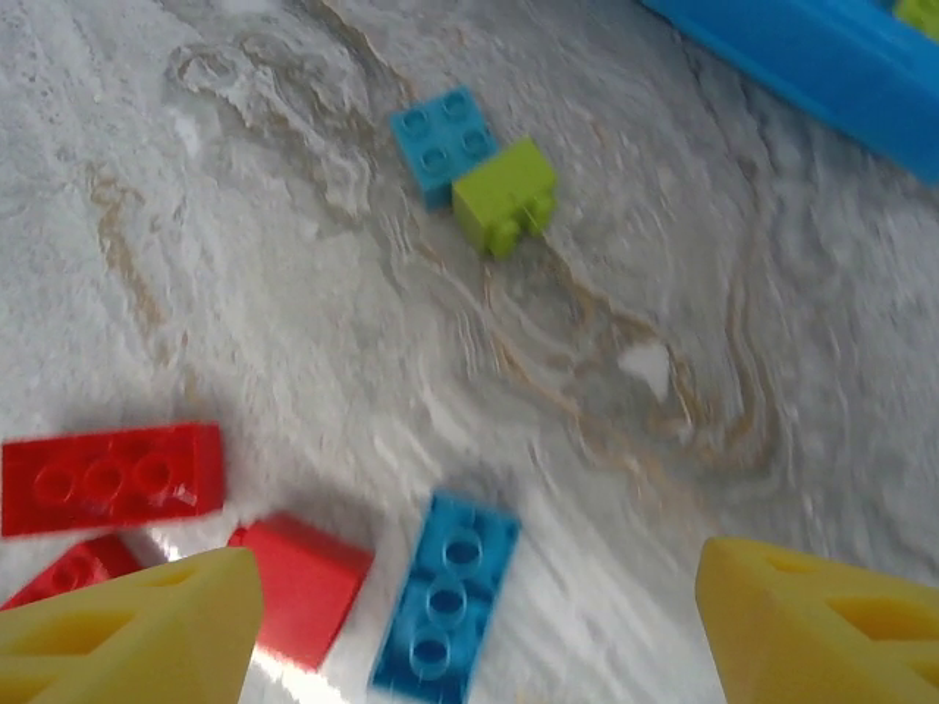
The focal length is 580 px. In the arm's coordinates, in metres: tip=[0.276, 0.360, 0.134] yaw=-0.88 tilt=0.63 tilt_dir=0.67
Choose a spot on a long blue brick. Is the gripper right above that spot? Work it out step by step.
Long blue brick: at (445, 594)
Spot straight below the gripper: (472, 516)
Error right in the picture ≈ -0.009 m
Error up in the picture ≈ -0.025 m
Picture right, in the arm's axes = (cos(yaw), sin(yaw)) = (cos(-0.88), sin(-0.88)) = (0.637, -0.771)
Picture up, in the arm's axes = (-sin(yaw), cos(yaw)) = (0.771, 0.637)
Move = error right * picture right + error up * picture up = -0.009 * (0.637, -0.771) + (-0.025) * (0.771, 0.637) = (-0.025, -0.009) m
New position = tip + move = (0.276, 0.360) + (-0.025, -0.009) = (0.251, 0.351) m
Distance to move = sqrt((-0.025)^2 + (-0.009)^2) = 0.027 m
Lined up (within 0.02 m)? 0.027 >= 0.02, so no
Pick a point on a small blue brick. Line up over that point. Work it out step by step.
Small blue brick: at (445, 140)
Spot straight below the gripper: (472, 516)
Error right in the picture ≈ -0.007 m
Error up in the picture ≈ 0.131 m
Picture right, in the arm's axes = (cos(yaw), sin(yaw)) = (cos(-0.88), sin(-0.88)) = (0.637, -0.771)
Picture up, in the arm's axes = (-sin(yaw), cos(yaw)) = (0.771, 0.637)
Move = error right * picture right + error up * picture up = -0.007 * (0.637, -0.771) + 0.131 * (0.771, 0.637) = (0.097, 0.089) m
New position = tip + move = (0.276, 0.360) + (0.097, 0.089) = (0.373, 0.449) m
Distance to move = sqrt(0.097^2 + 0.089^2) = 0.132 m
Lined up before the move (within 0.02 m)? 0.132 >= 0.02, so no
